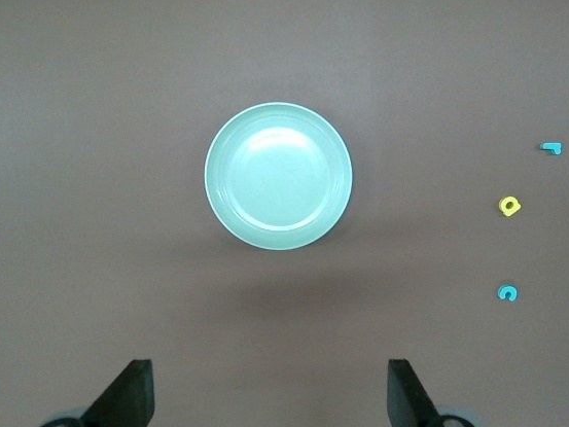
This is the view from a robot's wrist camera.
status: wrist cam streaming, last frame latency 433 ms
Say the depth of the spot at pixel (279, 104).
It's roughly 518 millimeters from the lens.

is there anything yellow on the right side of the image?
Yes, a small yellow piece.

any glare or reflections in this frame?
Yes, there's a bright reflection on the upper part of the plate.

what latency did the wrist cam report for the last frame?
The reported latency was 433 ms.

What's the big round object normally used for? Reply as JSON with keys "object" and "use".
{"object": "plate", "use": "serving or holding food"}

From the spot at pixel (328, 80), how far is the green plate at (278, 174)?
Around 143 millimeters, point to point.

